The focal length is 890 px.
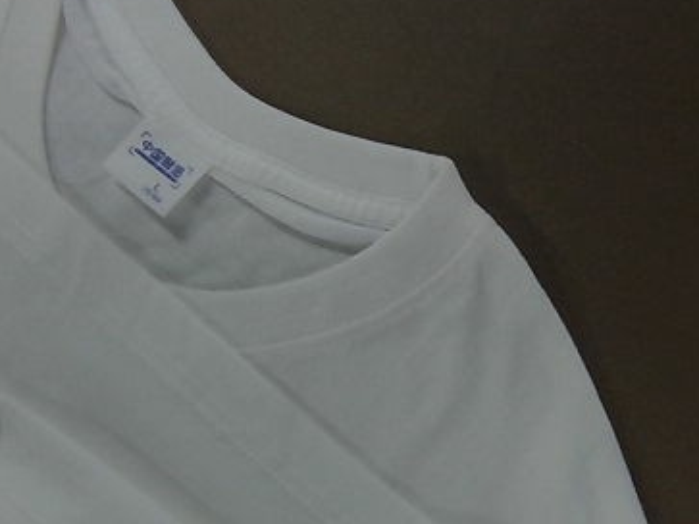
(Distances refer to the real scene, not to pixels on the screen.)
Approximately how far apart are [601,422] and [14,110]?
8.94 inches

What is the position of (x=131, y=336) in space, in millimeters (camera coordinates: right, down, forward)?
(-73, 25, 305)

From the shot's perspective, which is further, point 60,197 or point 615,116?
point 60,197

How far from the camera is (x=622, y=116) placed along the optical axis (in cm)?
28.5

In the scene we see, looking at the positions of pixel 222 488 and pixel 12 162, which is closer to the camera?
pixel 222 488

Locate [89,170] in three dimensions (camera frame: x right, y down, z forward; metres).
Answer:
(-0.090, -0.032, 0.315)

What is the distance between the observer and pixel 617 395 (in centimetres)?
27.9

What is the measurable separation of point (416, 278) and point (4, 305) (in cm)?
14.2

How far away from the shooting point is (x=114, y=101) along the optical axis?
1.041ft

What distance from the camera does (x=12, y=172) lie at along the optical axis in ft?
1.043

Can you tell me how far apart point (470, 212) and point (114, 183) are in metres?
0.123

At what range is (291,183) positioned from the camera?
11.87 inches

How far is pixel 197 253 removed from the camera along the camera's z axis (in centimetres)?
30.7

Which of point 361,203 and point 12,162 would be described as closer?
point 361,203

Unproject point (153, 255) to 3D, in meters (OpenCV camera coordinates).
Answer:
(-0.067, -0.002, 0.309)

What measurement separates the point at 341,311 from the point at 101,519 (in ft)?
0.348

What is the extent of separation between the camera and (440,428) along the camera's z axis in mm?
287

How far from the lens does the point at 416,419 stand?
289 millimetres

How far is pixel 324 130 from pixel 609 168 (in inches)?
3.75

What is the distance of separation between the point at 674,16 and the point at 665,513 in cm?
15.9

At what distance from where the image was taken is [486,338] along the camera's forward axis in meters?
0.288
